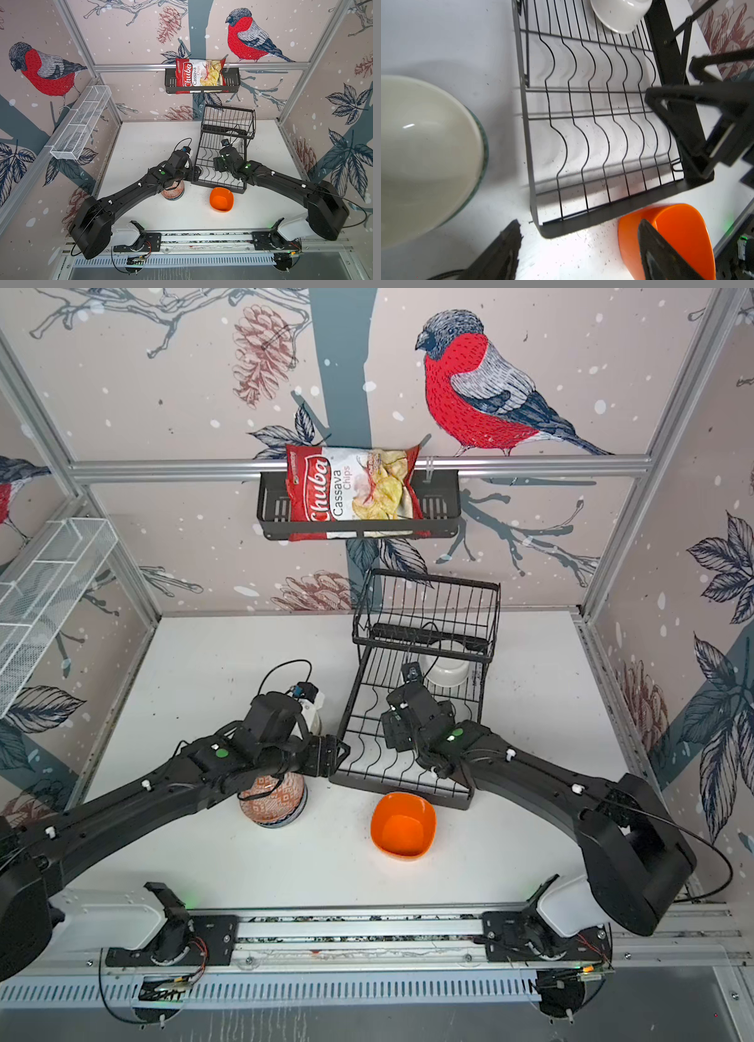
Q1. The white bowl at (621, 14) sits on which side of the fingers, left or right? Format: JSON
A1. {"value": "right"}

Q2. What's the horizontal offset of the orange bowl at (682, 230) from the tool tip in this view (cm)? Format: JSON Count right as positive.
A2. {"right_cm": 16.0}

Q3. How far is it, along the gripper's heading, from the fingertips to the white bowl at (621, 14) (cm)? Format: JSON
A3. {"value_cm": 26.6}

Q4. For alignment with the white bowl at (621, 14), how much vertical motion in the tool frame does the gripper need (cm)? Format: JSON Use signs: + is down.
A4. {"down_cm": -14.1}

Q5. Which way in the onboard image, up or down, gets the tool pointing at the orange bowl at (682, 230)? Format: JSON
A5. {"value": "down"}

